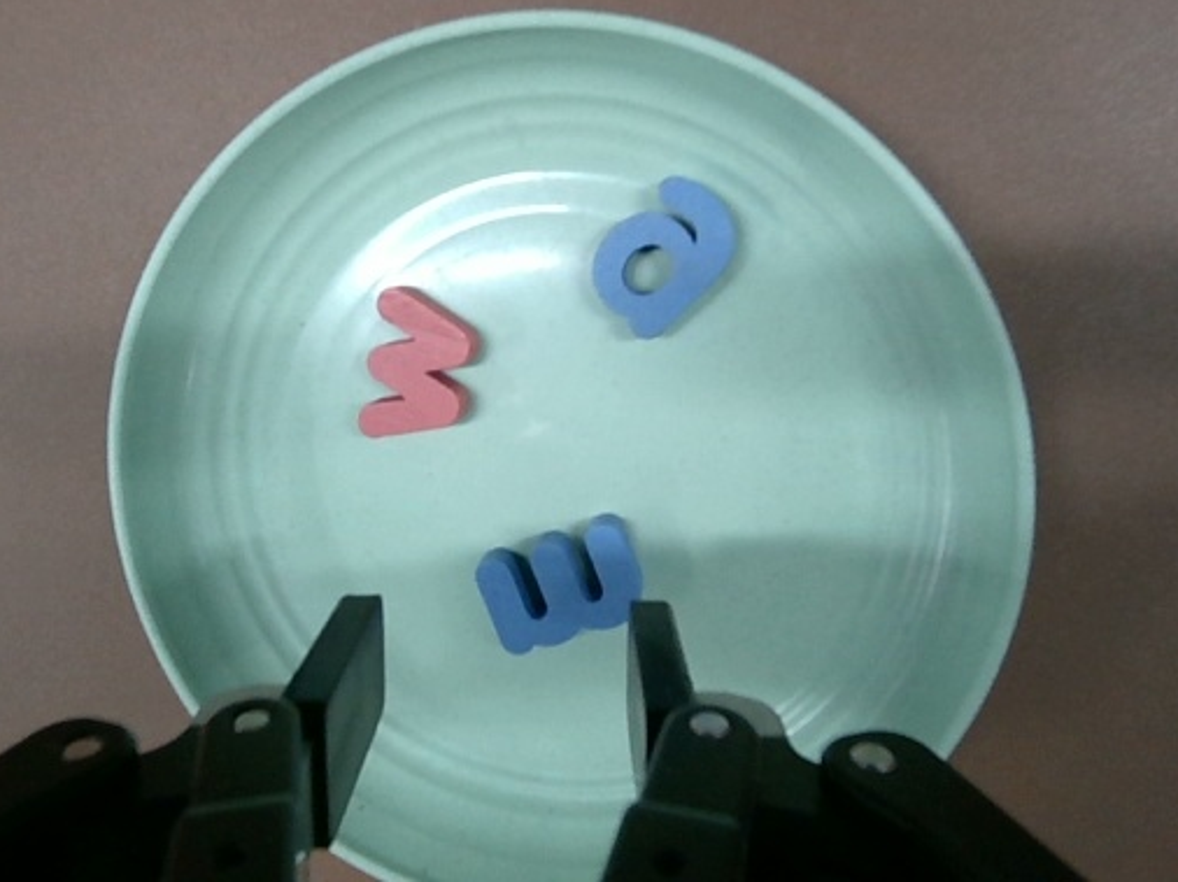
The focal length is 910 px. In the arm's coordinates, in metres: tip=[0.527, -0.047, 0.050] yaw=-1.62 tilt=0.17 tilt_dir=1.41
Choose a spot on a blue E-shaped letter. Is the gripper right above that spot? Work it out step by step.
Blue E-shaped letter: at (557, 580)
Spot straight below the gripper: (548, 585)
Gap right in the image ≈ 0.002 m
Gap up in the image ≈ 0.001 m
Image right, in the arm's axes = (cos(yaw), sin(yaw)) = (cos(-1.62), sin(-1.62)) = (-0.049, -0.999)
Image up, in the arm's axes = (-sin(yaw), cos(yaw)) = (0.999, -0.049)
Move = gap right × image right + gap up × image up = 0.002 × (-0.049, -0.999) + 0.001 × (0.999, -0.049) = (0.001, -0.002) m
Goal = tip + move = (0.527, -0.047) + (0.001, -0.002) = (0.528, -0.049) m
Length of the move = √(0.001² + (-0.002)²) = 0.002 m
Lined up (within 0.02 m)? 0.002 < 0.02, so yes
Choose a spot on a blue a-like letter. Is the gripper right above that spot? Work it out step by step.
Blue a-like letter: at (669, 259)
Spot straight below the gripper: (548, 585)
Gap right in the image ≈ 0.029 m
Gap up in the image ≈ 0.075 m
Image right, in the arm's axes = (cos(yaw), sin(yaw)) = (cos(-1.62), sin(-1.62)) = (-0.049, -0.999)
Image up, in the arm's axes = (-sin(yaw), cos(yaw)) = (0.999, -0.049)
Move = gap right × image right + gap up × image up = 0.029 × (-0.049, -0.999) + 0.075 × (0.999, -0.049) = (0.074, -0.033) m
Goal = tip + move = (0.527, -0.047) + (0.074, -0.033) = (0.601, -0.080) m
Length of the move = √(0.074² + (-0.033)²) = 0.081 m
Lined up (within 0.02 m)? 0.081 ≥ 0.02, so no
